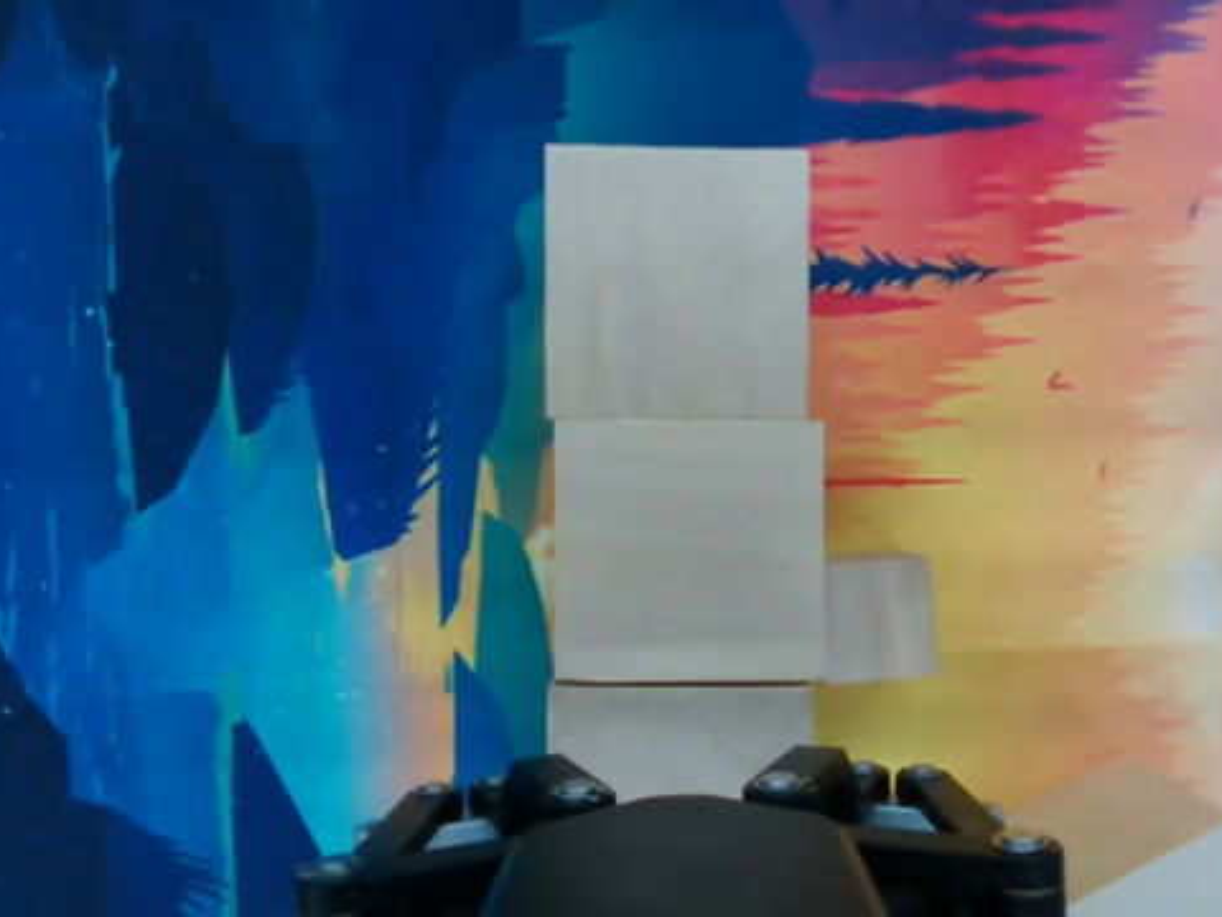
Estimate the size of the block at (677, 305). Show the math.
Real size ≈ 5.9 cm
Edges: (677, 149), (677, 419)
Size in pixels = 419 − 149 = 270 px
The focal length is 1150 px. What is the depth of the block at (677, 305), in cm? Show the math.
Depth = focal length × real size / size in pixels = 1150 × 5.9 / 270 = 25.1 cm
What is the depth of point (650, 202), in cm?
25.3
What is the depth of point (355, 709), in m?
0.308
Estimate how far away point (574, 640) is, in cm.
25.3
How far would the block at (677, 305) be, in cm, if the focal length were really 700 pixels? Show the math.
Depth = focal length × real size / size in pixels = 700 × 5.9 / 270 = 15.3 cm
